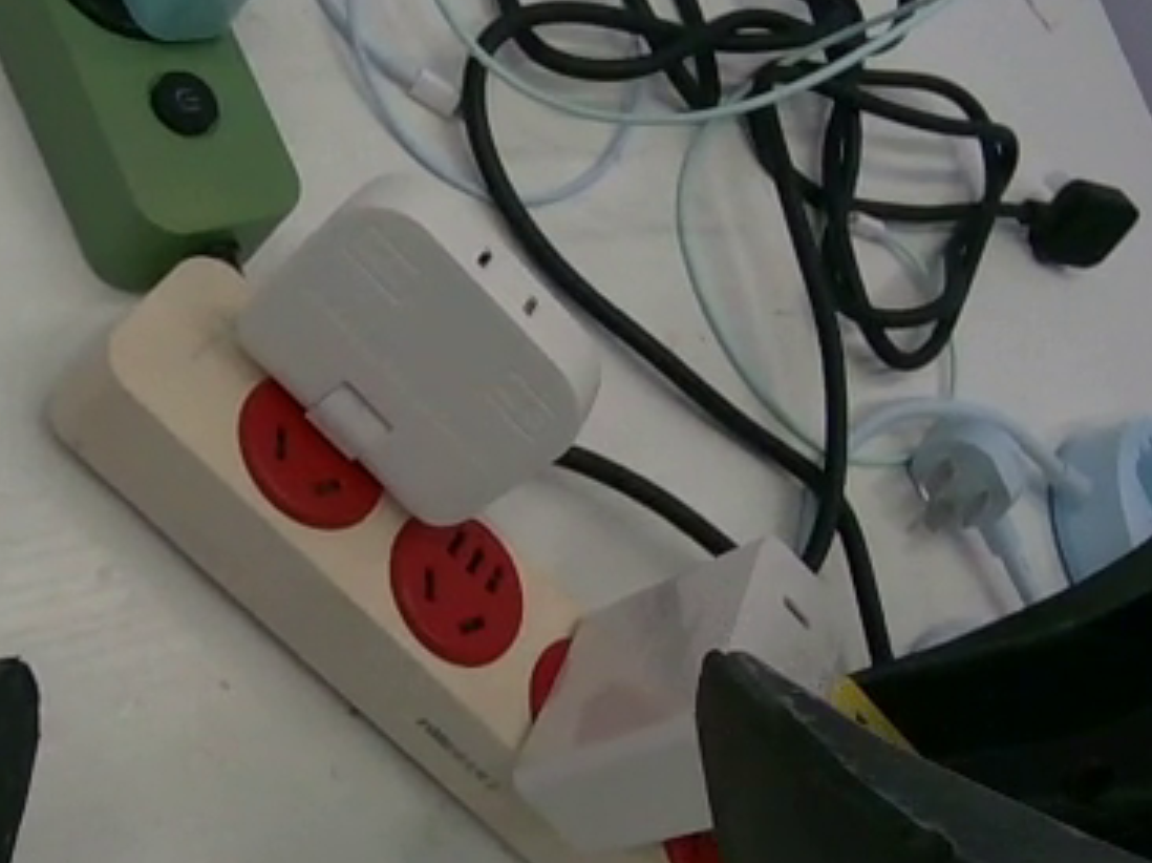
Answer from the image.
Determine the physical width of the plug seen at <1078, 231>. Answer in a sentence.
To grasp the plug seen at <1078, 231>, the gripper must open about 4.8 cm.

What does the large white adapter seen at <420, 341> measure across? Answer in a sentence.
The real-world width of the large white adapter seen at <420, 341> is close to 6.4 cm.

I'd like to know which is nearer the camera: the power strip seen at <426, 625> or the plug seen at <1078, 231>. Answer in a sentence.
In this photo, of the power strip seen at <426, 625> and the plug seen at <1078, 231>, the one closer to the camera is the power strip.

Range to the large white adapter seen at <420, 341>? Answer in a sentence.
Measured from the camera, the large white adapter seen at <420, 341> is 23.5 cm away.

